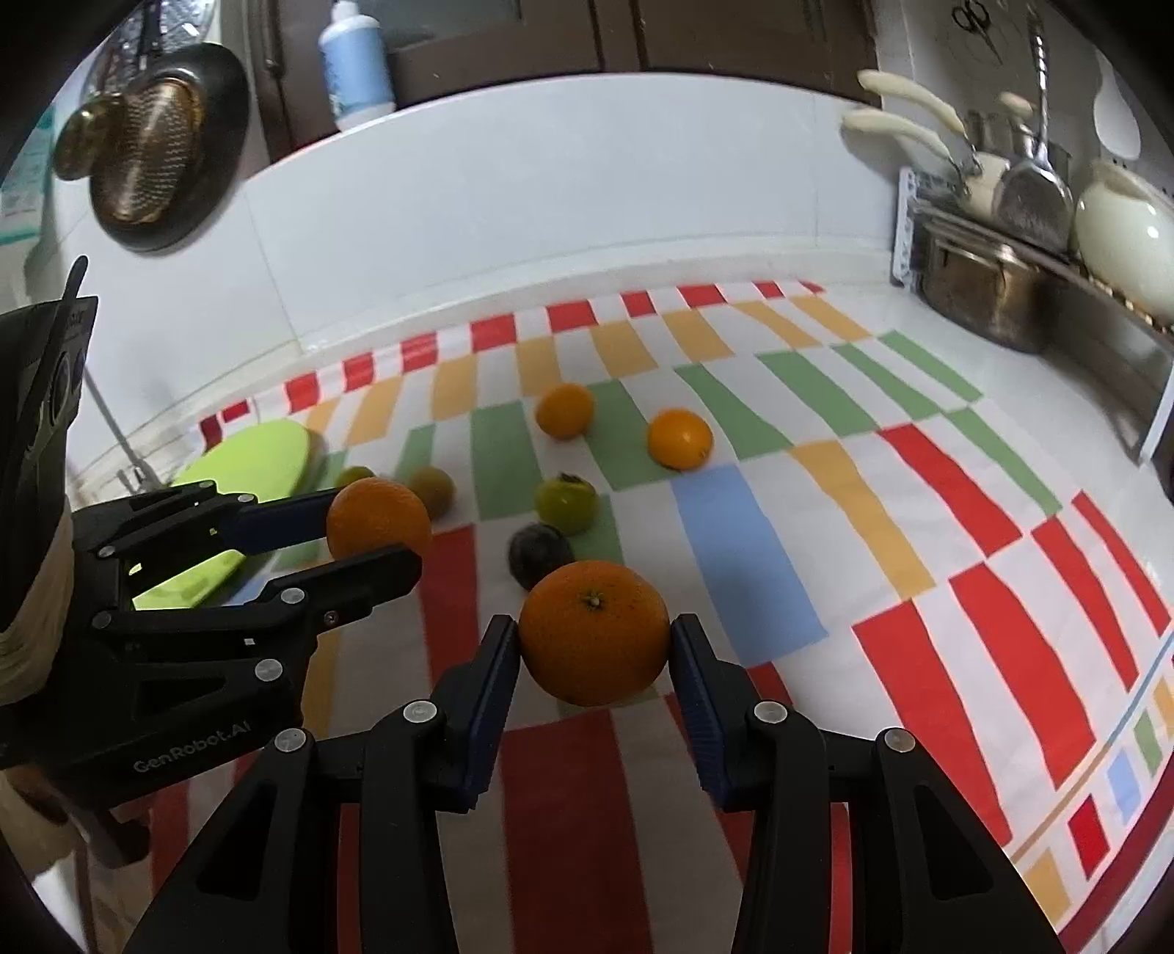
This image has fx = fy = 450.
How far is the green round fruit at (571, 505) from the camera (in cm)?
20.1
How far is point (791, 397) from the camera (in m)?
0.276
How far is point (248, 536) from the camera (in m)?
0.128
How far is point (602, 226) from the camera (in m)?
0.380
